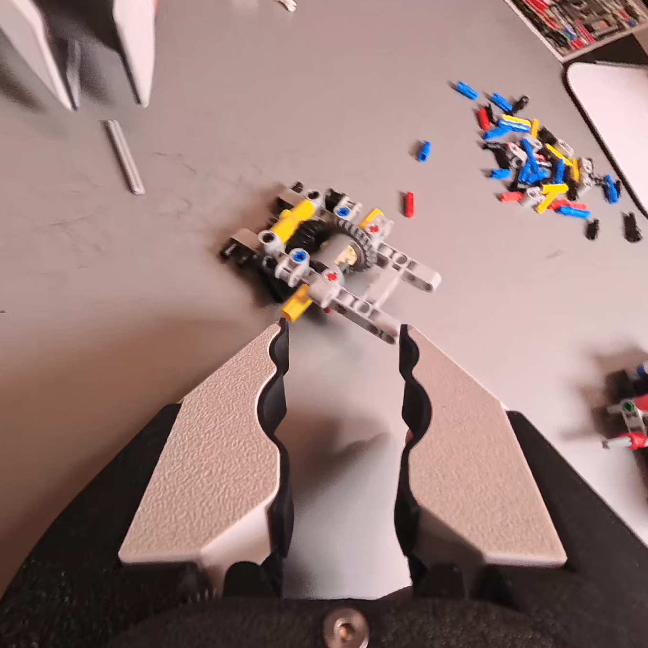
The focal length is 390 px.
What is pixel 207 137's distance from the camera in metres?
0.208

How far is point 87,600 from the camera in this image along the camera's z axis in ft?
0.179

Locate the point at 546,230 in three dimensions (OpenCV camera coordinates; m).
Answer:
(0.143, -0.058, 0.244)

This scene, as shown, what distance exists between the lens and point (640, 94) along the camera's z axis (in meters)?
0.344

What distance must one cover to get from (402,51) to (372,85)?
0.048 m

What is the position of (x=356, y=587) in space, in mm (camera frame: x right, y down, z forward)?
(12, 99, 134)

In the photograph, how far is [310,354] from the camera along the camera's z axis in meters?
0.170

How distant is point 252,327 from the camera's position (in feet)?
0.556

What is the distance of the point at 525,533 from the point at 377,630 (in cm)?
3.1

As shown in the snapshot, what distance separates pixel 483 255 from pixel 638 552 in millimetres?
187

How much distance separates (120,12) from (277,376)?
160 mm

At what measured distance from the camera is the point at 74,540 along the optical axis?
6.3 centimetres

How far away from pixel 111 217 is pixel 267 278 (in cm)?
7.1

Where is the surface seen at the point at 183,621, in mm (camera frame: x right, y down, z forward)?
(-18, 39, 48)

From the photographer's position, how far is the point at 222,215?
0.191 metres

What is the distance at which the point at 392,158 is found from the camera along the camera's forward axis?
236 mm

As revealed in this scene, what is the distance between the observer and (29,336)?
14.8 cm
